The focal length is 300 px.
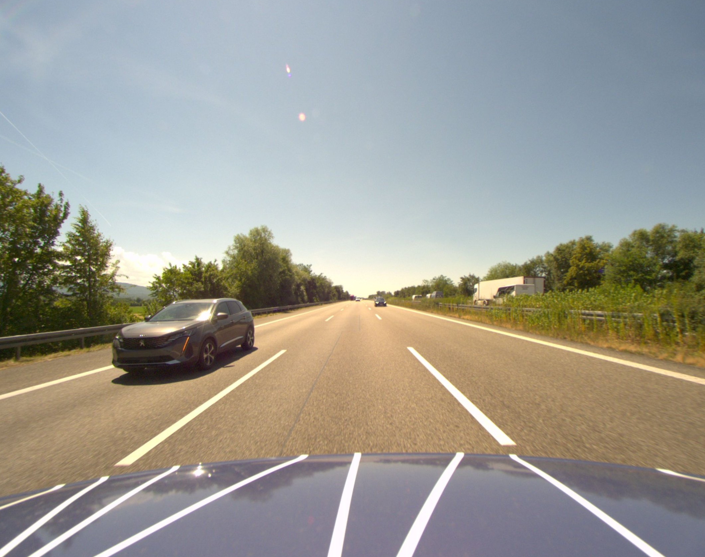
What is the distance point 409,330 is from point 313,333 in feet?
14.9

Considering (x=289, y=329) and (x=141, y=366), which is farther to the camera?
(x=289, y=329)

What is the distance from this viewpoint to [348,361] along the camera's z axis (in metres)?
7.73

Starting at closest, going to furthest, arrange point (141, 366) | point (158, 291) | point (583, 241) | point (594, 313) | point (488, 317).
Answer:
point (141, 366) < point (594, 313) < point (488, 317) < point (158, 291) < point (583, 241)

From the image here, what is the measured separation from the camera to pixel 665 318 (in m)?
7.63

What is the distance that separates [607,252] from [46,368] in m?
54.1

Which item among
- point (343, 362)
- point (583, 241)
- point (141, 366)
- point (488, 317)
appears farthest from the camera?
point (583, 241)

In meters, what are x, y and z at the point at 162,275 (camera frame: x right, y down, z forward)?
(-14.73, -0.19, 23.83)

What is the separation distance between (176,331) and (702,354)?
38.4 feet

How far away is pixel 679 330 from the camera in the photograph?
23.2ft

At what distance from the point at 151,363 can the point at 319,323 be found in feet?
43.7

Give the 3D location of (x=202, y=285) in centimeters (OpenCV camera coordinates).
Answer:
(-1336, 75, 2723)

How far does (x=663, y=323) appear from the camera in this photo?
25.2 feet

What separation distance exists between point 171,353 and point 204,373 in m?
0.91

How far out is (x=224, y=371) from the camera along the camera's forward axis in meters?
7.07

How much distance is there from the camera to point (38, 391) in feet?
19.7

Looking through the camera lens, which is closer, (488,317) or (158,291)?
(488,317)

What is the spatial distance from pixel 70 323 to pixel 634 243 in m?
49.3

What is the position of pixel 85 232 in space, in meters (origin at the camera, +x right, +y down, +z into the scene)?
(-12.57, -2.11, 14.70)

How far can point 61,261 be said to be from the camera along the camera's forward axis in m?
13.3

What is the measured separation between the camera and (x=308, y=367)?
24.0 feet

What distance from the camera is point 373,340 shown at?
1127cm
